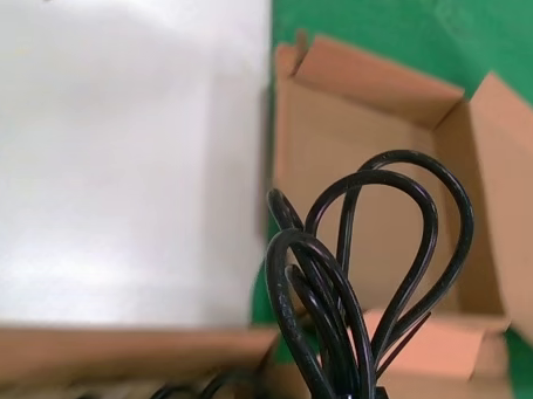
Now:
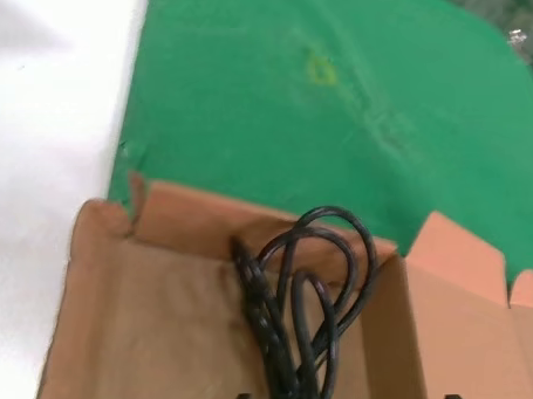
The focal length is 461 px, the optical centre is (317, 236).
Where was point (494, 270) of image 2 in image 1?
[532, 126]
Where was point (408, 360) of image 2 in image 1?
[471, 164]
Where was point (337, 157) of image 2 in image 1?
[416, 38]
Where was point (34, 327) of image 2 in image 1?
[245, 123]
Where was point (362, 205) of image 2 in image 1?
[434, 73]
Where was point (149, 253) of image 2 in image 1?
[302, 88]
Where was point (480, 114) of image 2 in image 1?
[528, 13]
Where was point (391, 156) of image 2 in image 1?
[455, 41]
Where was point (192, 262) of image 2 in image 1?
[328, 97]
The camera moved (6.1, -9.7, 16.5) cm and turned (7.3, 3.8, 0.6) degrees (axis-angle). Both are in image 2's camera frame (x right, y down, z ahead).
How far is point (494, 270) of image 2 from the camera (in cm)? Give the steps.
Match in image 1: (532, 126)
Lens distortion: small
Corrected for the turn = (532, 126) rotated by (-7.3, -3.8, -0.6) degrees = (491, 187)
Disparity in y = 187 − 270 = -83 px
Pixels from centre = 187 − 236 = -49 px
Depth = (focal length × move down − pixels from centre × move ahead) ÷ disparity = (461 × (-9.7) − (-49) × 16.5) ÷ (-83) = (-4471.7 − (-808.5)) ÷ (-83) = -3663.2 ÷ (-83) = 44.1 cm
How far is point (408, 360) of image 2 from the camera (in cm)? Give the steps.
Match in image 1: (471, 164)
Lens distortion: small
Corrected for the turn = (471, 164) rotated by (-7.3, -3.8, -0.6) degrees = (436, 223)
Disparity in y = 223 − 360 = -137 px
Pixels from centre = 223 − 236 = -13 px
Depth = (focal length × move down − pixels from centre × move ahead) ÷ disparity = (461 × (-9.7) − (-13) × 16.5) ÷ (-137) = (-4471.7 − (-214.5)) ÷ (-137) = -4257.2 ÷ (-137) = 31.1 cm
